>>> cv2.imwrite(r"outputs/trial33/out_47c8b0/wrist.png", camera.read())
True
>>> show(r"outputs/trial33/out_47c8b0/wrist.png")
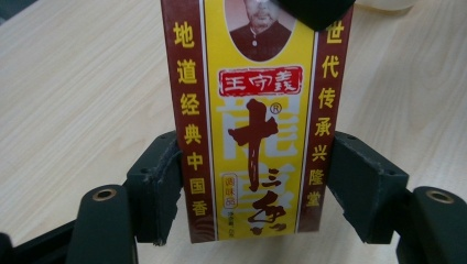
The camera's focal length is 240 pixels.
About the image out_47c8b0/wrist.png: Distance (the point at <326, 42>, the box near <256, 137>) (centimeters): 4
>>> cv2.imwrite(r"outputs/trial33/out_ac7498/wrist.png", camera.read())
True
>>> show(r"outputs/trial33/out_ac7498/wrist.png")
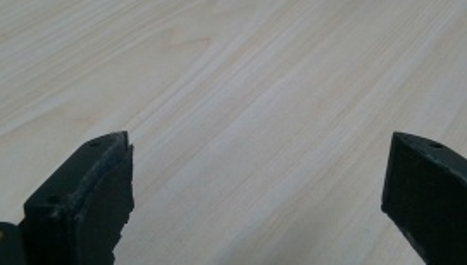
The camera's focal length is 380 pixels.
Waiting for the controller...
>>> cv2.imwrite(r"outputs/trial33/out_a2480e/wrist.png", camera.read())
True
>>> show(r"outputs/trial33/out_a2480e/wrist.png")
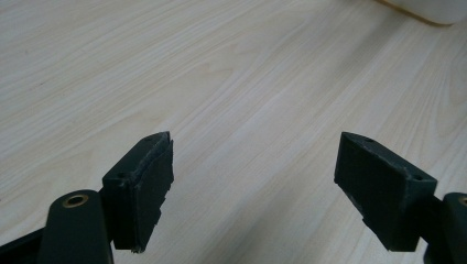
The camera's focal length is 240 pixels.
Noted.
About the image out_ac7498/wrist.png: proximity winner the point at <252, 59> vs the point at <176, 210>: point at <176, 210>
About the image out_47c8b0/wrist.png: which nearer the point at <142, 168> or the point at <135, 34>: point at <142, 168>
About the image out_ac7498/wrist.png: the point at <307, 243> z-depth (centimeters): 15
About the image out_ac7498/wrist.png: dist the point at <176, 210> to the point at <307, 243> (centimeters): 6
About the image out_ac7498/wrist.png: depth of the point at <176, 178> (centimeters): 17
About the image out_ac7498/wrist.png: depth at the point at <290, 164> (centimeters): 17
